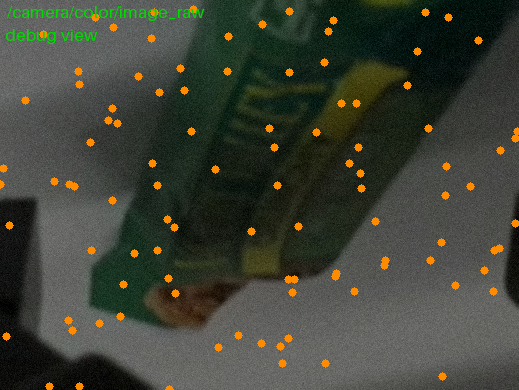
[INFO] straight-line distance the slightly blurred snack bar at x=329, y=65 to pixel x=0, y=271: 5.6 cm
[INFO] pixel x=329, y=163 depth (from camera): 14.2 cm
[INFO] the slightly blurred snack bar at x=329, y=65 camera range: 12.3 cm
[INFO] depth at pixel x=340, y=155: 14.0 cm
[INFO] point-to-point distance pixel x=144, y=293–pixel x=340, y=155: 7.1 cm
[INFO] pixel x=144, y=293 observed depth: 19.3 cm
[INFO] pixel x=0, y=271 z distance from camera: 12.6 cm
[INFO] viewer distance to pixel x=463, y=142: 18.8 cm
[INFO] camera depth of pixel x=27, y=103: 15.1 cm
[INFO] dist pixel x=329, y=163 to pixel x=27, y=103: 5.3 cm
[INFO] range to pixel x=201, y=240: 15.8 cm
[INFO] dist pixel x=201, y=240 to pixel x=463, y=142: 6.2 cm
